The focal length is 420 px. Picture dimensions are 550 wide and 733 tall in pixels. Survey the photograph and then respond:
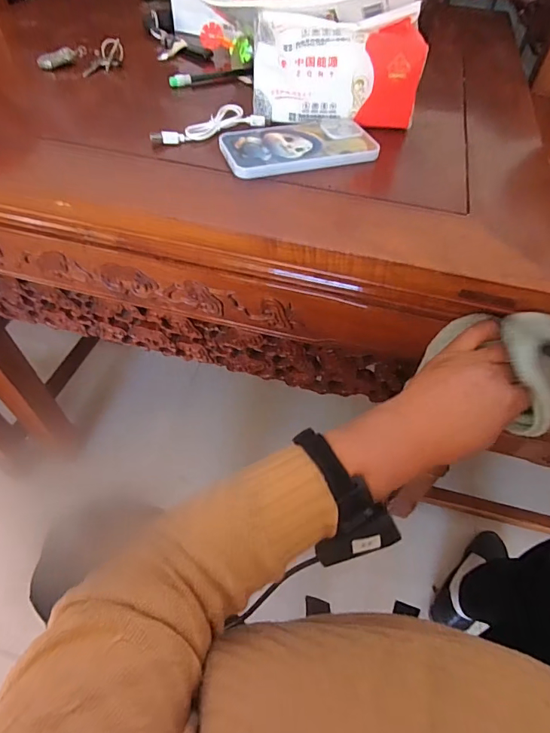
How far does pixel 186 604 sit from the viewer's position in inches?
10.46

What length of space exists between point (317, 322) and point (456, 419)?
0.573 ft

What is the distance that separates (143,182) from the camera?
407mm

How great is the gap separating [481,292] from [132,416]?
3.545 ft

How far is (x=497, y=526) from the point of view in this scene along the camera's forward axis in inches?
40.44

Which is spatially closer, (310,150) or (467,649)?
(467,649)

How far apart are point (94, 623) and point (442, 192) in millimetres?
446

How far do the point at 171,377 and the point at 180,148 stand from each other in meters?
0.911

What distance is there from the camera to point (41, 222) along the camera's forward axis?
431 millimetres

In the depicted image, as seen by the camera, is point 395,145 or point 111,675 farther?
point 395,145

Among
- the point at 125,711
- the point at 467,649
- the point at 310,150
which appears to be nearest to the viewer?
the point at 125,711

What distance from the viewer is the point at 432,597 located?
37.42 inches

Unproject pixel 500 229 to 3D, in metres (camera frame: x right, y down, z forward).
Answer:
(0.197, -0.120, 0.370)

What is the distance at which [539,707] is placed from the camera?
246 mm

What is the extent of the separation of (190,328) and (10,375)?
532 millimetres

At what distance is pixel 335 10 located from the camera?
456 millimetres

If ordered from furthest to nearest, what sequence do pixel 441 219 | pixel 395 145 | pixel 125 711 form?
pixel 395 145
pixel 441 219
pixel 125 711

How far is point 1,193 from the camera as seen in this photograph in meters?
0.410

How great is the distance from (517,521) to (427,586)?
0.253 m

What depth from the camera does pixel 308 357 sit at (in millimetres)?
502

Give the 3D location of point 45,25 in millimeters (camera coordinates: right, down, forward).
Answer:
(-355, -526, 659)

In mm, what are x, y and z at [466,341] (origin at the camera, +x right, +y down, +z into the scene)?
(165, -21, 364)

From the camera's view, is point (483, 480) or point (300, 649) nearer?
point (300, 649)
